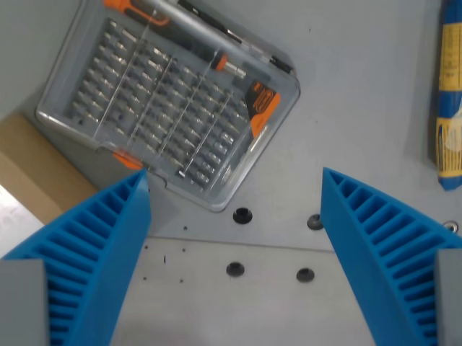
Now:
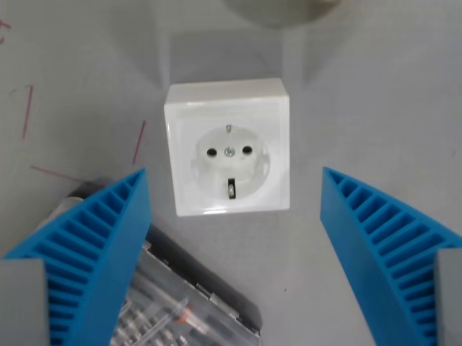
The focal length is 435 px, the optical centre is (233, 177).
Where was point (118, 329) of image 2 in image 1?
[169, 89]
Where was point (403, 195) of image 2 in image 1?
out of view
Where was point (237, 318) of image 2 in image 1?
[270, 60]
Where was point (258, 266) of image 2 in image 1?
[279, 10]
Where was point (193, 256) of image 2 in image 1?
[219, 12]
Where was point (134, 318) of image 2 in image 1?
[181, 76]
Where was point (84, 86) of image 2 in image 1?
out of view
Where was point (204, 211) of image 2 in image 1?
out of view
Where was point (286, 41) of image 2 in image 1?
out of view
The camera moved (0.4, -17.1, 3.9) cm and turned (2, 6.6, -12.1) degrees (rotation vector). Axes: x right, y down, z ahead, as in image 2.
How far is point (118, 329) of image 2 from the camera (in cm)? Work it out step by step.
Same point in image 1: (169, 89)
Lens distortion: small
Corrected for the turn = (169, 89) rotated by (-2, -6.6, 12.1) degrees = (137, 86)
Parallax in y = 86 - 329 = -243 px
Pixels from centre = 86 - 177 = -91 px
Depth = (focal length * move down - pixels from centre * move ahead) / parallax = (435 * (-17.1) - (-91) * 3.9) / (-243) = (-7438.5 - (-354.9)) / (-243) = -7083.6 / (-243) = 29.2 cm
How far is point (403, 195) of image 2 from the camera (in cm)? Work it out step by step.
Same point in image 1: out of view, so can't triangulate
Depth by eye ≈ 28.3 cm
